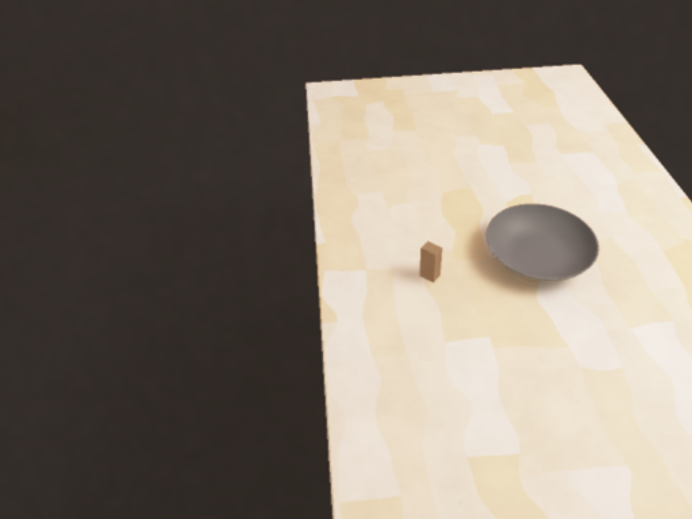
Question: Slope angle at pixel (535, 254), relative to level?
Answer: 0 degrees

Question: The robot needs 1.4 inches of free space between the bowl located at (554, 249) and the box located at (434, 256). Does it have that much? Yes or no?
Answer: yes

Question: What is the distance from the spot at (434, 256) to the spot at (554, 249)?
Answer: 8.5 inches

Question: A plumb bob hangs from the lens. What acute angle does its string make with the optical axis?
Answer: 45 degrees

